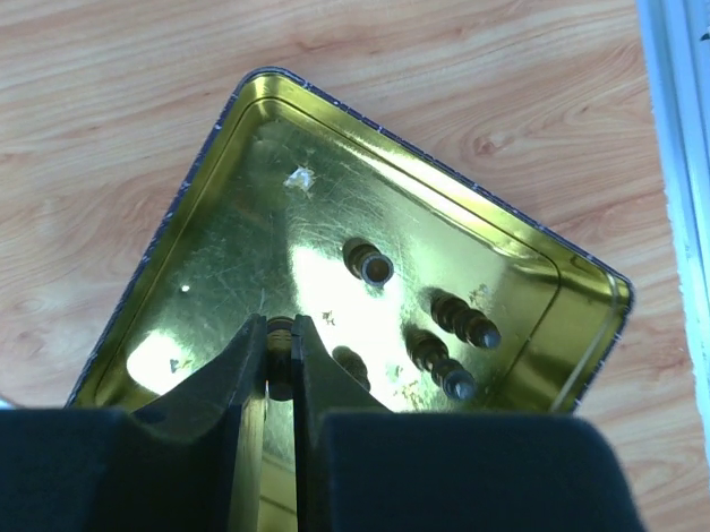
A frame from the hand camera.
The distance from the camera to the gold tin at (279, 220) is 219mm.
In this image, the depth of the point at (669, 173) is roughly 268mm.
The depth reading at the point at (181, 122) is 209mm.
